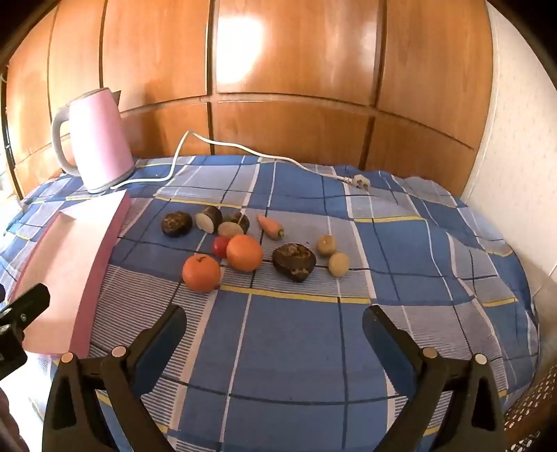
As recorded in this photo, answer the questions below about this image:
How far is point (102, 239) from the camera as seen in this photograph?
0.677 ft

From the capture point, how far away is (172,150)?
500 millimetres

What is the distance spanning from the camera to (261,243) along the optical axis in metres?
0.275

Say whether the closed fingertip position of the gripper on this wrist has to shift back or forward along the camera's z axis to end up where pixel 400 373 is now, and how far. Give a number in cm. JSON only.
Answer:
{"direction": "back", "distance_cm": 6.9}

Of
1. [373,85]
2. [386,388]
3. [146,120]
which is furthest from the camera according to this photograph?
[146,120]

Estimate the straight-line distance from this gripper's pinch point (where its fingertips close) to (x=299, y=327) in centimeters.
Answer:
7.4

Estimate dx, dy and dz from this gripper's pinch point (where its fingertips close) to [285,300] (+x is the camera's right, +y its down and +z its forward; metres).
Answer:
(0.010, 0.021, 0.080)

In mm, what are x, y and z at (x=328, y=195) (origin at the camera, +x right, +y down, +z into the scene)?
(93, -81, 353)

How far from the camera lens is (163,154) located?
1.665 feet

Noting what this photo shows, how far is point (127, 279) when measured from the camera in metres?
0.206

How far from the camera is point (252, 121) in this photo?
1.460 ft

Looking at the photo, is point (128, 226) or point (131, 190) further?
point (131, 190)

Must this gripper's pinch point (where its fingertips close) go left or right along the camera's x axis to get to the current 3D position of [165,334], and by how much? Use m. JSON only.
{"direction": "left", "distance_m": 0.048}

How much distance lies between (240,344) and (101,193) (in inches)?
18.04

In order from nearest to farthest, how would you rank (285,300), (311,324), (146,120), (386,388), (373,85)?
(386,388) < (311,324) < (285,300) < (373,85) < (146,120)

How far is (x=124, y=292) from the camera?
0.193 metres

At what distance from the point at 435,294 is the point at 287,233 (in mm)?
222

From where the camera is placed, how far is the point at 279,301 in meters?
0.208

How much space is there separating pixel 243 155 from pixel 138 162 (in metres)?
0.299

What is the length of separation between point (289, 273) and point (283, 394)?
4.76 inches

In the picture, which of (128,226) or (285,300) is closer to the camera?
(285,300)

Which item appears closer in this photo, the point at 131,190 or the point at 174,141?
the point at 131,190

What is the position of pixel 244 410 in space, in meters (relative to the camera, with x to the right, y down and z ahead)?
(-0.022, 0.126, 0.123)

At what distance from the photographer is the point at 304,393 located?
13.7cm

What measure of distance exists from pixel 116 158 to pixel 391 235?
56.8 cm

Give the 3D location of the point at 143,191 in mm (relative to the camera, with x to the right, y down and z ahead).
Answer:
(-251, -100, 350)

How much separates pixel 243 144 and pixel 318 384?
1.664 ft
